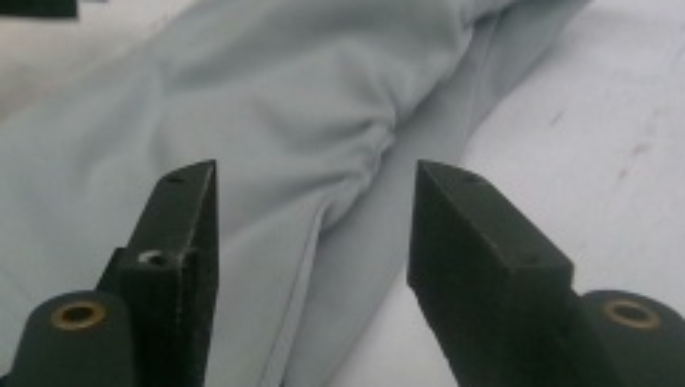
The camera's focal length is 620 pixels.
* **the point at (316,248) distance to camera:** 191 millimeters.
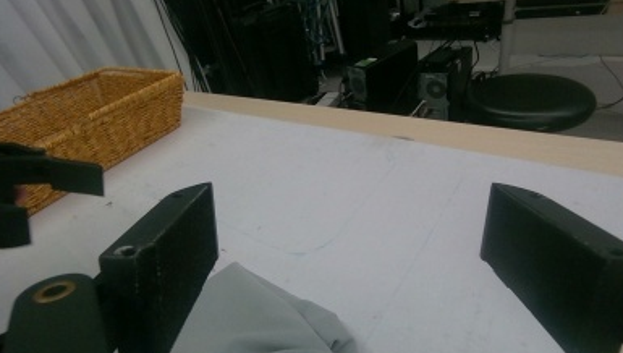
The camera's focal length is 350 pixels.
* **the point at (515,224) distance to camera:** 83 millimeters.
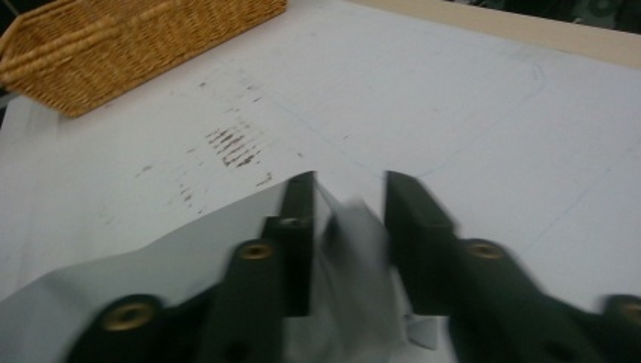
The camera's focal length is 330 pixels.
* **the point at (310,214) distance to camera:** 85 millimeters.
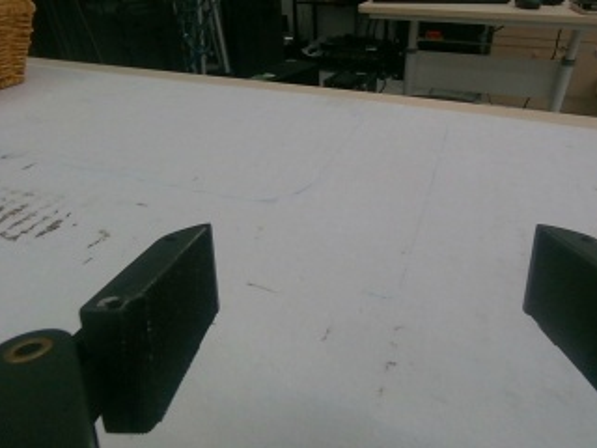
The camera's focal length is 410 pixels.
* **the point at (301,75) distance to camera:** 1704 millimeters.
